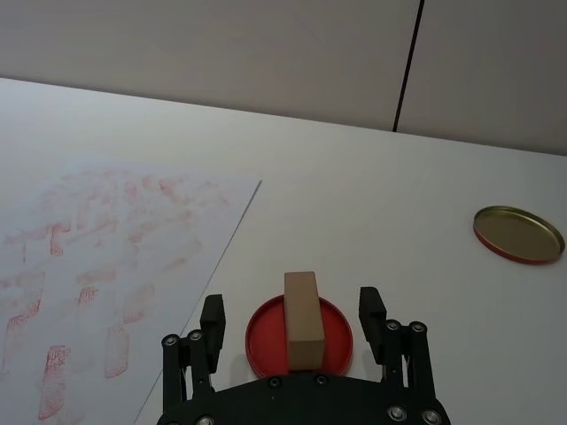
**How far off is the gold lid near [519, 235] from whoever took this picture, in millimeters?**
~290 mm

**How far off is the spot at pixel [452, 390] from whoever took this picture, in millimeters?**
~198 mm

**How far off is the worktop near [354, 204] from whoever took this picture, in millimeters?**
~319 mm

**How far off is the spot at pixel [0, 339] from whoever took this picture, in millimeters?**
~210 mm

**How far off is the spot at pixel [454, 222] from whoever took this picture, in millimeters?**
~303 mm

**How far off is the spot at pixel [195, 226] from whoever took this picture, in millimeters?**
~289 mm

